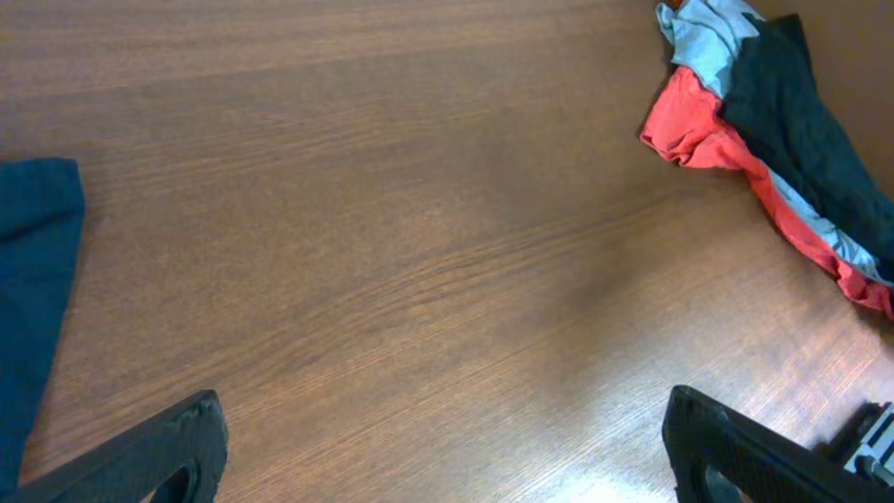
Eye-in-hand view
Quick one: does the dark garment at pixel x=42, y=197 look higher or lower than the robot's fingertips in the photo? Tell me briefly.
The dark garment at pixel x=42, y=197 is higher in the photo.
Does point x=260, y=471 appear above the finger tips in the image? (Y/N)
N.
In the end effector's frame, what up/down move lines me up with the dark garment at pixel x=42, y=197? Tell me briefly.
It's 27 millimeters down.
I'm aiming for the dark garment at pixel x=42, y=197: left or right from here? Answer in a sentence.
The side of the gripper that the dark garment at pixel x=42, y=197 is on is the left.
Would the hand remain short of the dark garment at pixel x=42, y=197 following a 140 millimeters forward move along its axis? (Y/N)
Y
